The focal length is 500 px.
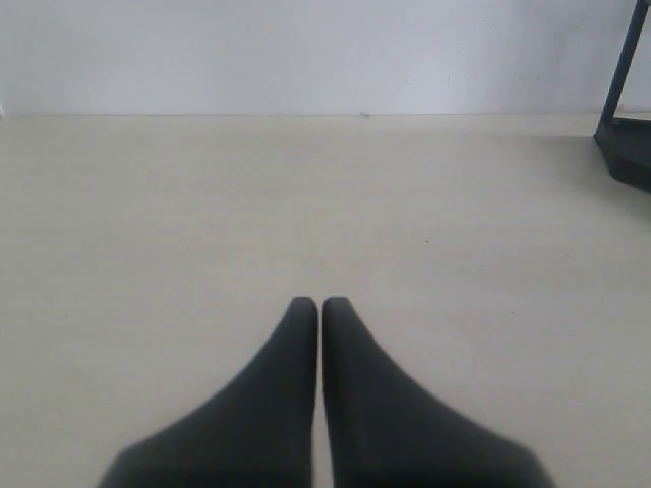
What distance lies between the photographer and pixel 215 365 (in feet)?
1.11

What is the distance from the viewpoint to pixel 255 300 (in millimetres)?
388

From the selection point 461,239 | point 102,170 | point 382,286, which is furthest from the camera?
point 102,170

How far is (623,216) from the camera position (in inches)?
18.36

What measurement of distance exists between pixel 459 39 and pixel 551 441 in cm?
48.7

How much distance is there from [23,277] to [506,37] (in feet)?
1.90

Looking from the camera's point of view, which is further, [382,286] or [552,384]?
[382,286]

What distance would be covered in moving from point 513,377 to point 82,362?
28.7 cm

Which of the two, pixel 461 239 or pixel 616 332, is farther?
pixel 461 239

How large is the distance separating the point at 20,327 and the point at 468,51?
56.1cm

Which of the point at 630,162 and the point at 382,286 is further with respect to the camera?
the point at 630,162

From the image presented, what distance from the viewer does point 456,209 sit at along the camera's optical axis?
0.48 metres

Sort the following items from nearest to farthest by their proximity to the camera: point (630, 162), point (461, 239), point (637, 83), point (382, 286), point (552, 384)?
1. point (552, 384)
2. point (382, 286)
3. point (461, 239)
4. point (630, 162)
5. point (637, 83)

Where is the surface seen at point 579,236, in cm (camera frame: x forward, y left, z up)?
(44.1, -22.3, -1.3)

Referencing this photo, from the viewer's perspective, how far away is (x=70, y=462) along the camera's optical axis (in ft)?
0.95

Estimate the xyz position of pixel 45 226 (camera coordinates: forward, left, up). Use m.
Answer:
(0.481, 0.265, -0.005)

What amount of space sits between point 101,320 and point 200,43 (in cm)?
40.2

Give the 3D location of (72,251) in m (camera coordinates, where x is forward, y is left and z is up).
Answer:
(0.448, 0.223, -0.027)

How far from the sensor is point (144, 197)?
520 mm

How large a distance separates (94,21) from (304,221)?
0.40 metres

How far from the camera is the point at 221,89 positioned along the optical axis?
0.68 m

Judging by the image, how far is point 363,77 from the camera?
2.162 feet

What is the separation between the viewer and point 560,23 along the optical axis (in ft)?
1.98
